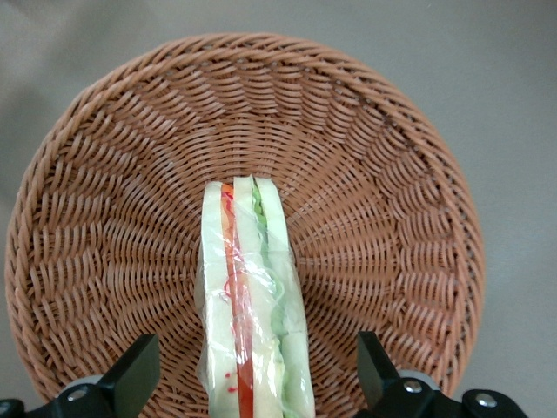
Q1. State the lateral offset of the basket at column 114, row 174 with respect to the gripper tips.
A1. left: 110 millimeters

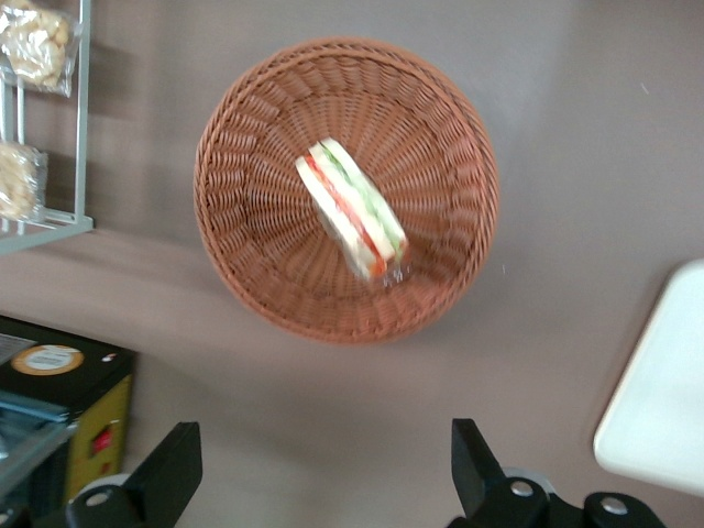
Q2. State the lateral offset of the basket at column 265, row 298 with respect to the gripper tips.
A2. left: 81 millimeters

